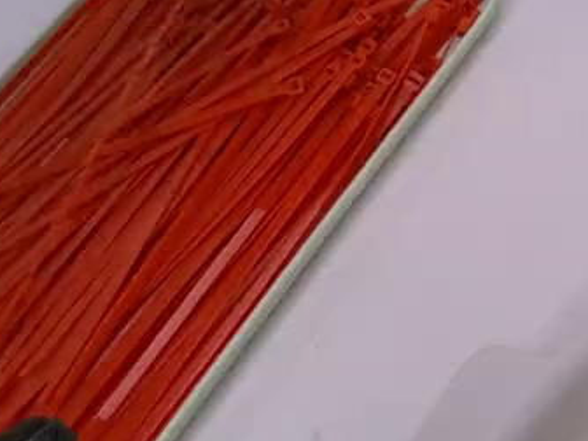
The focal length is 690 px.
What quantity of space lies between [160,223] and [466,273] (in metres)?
0.152

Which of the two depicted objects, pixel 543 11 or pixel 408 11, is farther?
pixel 408 11

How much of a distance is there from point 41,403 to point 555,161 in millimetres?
257

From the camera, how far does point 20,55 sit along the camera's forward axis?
479mm

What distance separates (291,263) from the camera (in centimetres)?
31.3

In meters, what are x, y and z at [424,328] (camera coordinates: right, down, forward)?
(0.055, 0.045, 0.286)

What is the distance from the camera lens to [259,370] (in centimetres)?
30.9

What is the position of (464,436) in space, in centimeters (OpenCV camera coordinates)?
(6.6, 8.3, 26.0)

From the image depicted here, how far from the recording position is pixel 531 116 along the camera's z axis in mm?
309

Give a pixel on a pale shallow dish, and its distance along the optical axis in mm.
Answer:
(571, 371), 216 mm

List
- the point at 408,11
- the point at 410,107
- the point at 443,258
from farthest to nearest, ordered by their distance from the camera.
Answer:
the point at 408,11 > the point at 410,107 > the point at 443,258

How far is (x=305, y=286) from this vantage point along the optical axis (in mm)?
318

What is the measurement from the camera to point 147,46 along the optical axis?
41.0 cm

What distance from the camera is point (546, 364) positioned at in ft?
0.720

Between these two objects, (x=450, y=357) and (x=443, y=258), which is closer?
(x=450, y=357)

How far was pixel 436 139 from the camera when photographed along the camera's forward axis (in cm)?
32.5

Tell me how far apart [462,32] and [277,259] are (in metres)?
0.145

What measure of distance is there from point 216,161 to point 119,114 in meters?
0.077
